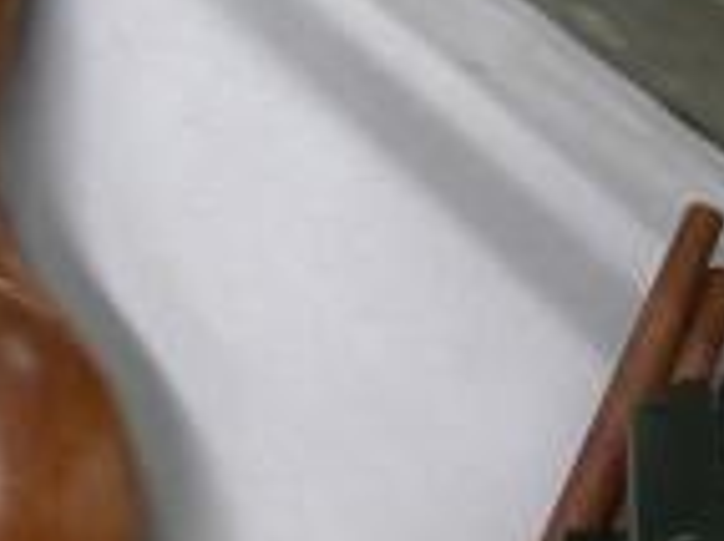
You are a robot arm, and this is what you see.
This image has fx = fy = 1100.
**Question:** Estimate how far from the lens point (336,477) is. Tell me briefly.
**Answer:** Point (336,477) sits 12.2 centimeters from the camera.

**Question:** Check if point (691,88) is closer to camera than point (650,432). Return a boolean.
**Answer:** False

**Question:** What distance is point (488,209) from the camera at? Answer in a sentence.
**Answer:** The estimated depth of point (488,209) from the camera is 13.5 centimeters.

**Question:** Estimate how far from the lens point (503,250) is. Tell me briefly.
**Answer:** The image puts point (503,250) at a depth of 13.2 centimeters.

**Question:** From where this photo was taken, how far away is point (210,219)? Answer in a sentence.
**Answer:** The distance between the camera and point (210,219) comes out to 14.4 centimeters.

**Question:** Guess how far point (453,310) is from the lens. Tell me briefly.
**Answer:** Along the camera's viewing axis, point (453,310) is 12.9 centimeters out.

